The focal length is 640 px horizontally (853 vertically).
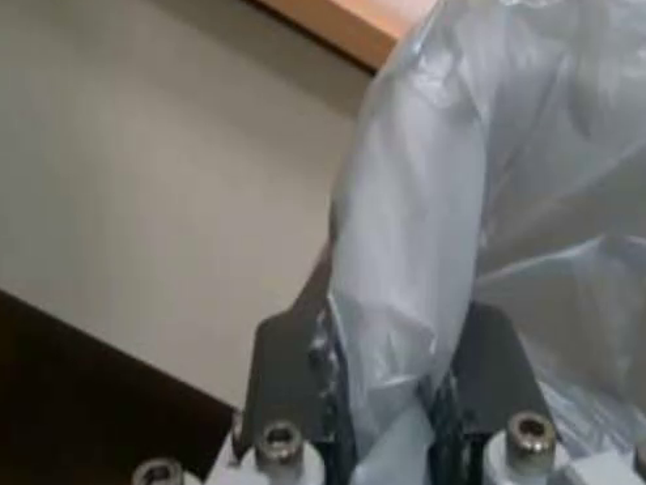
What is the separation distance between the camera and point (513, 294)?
16.0 centimetres

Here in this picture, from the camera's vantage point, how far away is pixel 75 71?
0.971 feet

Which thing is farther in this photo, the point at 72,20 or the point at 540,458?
the point at 72,20

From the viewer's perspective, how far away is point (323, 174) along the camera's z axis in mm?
309

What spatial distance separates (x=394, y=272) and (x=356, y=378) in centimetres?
1.6

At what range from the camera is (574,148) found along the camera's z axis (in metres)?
0.148

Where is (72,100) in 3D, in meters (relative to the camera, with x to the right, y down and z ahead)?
(-0.118, -0.050, 0.299)

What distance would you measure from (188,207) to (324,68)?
0.084 metres

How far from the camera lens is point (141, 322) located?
326 millimetres

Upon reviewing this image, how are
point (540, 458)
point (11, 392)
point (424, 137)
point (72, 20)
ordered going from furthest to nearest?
point (11, 392) > point (72, 20) > point (424, 137) > point (540, 458)

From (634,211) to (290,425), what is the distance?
100 millimetres

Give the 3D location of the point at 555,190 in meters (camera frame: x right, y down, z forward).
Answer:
(0.056, -0.009, 0.152)

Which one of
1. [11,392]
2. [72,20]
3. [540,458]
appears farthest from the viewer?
[11,392]

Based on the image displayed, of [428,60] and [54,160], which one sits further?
[54,160]

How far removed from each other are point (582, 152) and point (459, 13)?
4.0cm

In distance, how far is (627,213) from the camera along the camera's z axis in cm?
15.4

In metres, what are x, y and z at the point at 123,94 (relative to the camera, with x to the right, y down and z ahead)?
(-0.094, -0.052, 0.299)

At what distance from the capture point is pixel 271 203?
1.025 ft

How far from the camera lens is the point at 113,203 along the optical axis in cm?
31.2

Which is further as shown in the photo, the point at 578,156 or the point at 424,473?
the point at 578,156

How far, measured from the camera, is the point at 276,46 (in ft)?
0.962

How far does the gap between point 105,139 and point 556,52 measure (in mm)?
225
